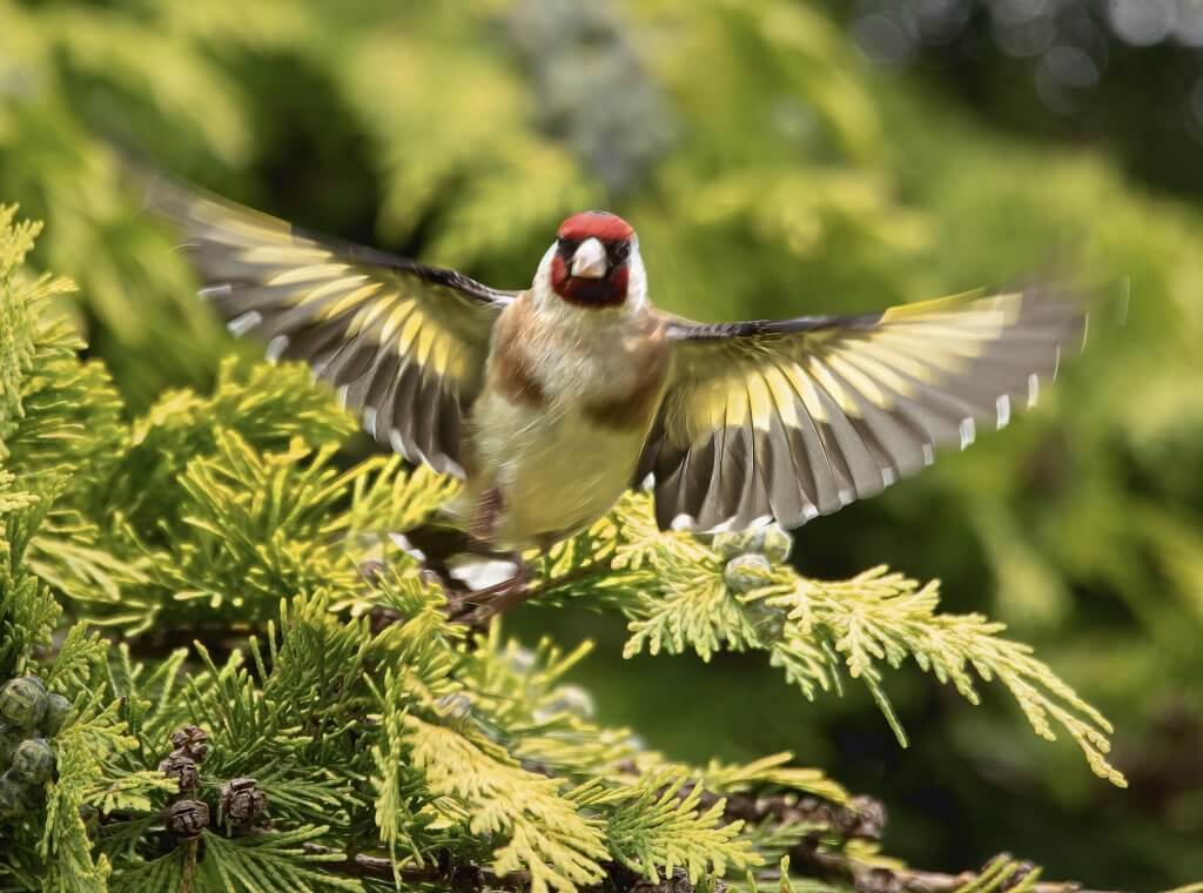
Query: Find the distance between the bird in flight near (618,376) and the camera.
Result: 47.9 cm.
